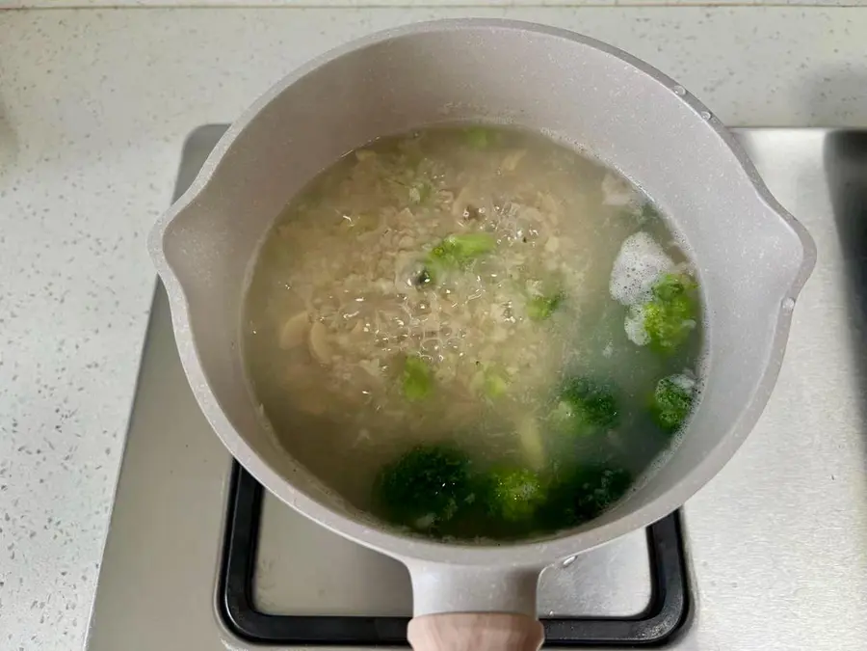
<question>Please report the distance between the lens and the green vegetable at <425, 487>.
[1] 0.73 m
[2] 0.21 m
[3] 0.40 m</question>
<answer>[3] 0.40 m</answer>
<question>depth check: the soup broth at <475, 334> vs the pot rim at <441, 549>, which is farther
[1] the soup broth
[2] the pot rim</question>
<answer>[1] the soup broth</answer>
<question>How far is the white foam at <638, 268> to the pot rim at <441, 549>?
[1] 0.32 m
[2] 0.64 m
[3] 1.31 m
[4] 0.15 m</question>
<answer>[4] 0.15 m</answer>
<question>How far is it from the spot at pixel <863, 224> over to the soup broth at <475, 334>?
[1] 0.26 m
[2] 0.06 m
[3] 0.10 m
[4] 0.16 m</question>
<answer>[4] 0.16 m</answer>
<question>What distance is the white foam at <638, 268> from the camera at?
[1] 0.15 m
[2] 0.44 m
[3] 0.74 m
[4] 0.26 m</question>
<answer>[2] 0.44 m</answer>
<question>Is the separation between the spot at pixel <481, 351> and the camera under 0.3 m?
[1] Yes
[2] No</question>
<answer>[2] No</answer>
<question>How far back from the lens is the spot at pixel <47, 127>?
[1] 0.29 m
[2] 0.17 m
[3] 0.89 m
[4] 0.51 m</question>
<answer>[4] 0.51 m</answer>
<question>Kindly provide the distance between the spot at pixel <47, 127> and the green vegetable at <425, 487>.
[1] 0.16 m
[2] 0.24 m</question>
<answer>[2] 0.24 m</answer>
